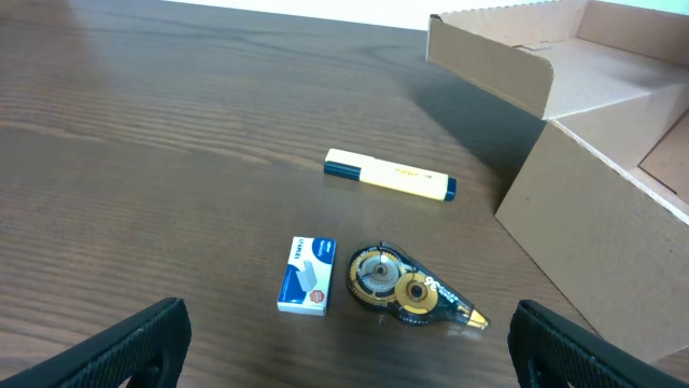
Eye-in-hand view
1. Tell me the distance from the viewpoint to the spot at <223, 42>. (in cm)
48.1 cm
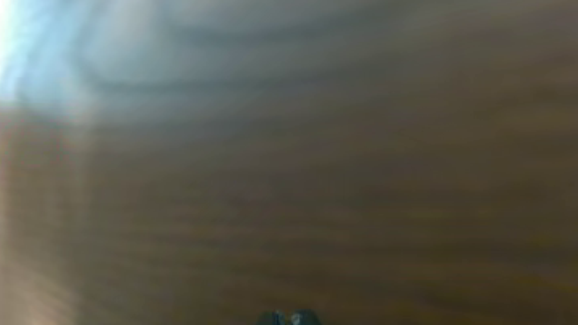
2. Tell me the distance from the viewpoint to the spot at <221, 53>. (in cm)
15.8 cm
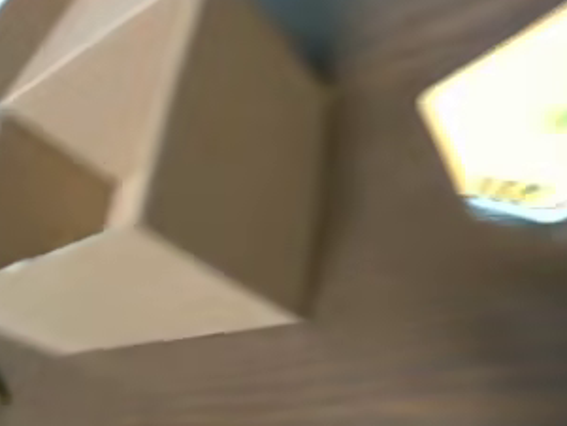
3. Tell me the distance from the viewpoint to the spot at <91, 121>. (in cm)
37.6 cm
